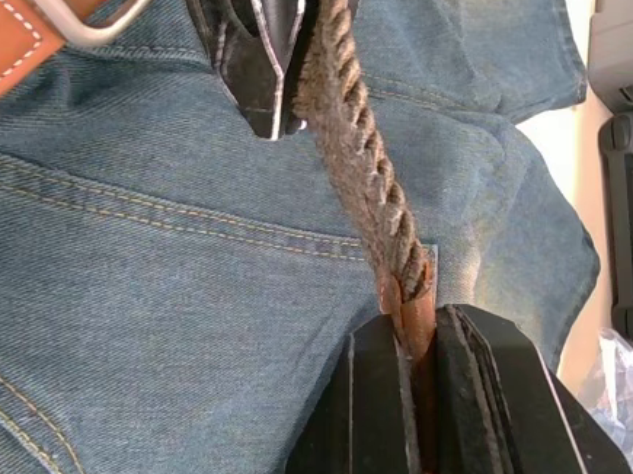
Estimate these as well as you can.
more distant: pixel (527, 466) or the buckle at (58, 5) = buckle at (58, 5)
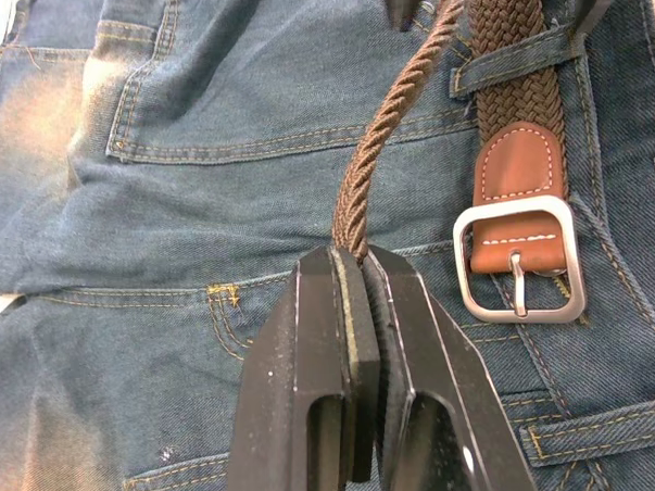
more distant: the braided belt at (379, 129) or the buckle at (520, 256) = buckle
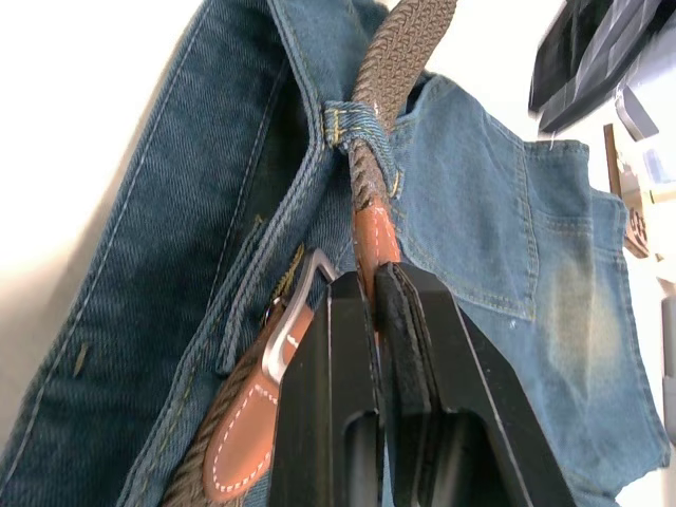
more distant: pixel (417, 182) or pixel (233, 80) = pixel (417, 182)
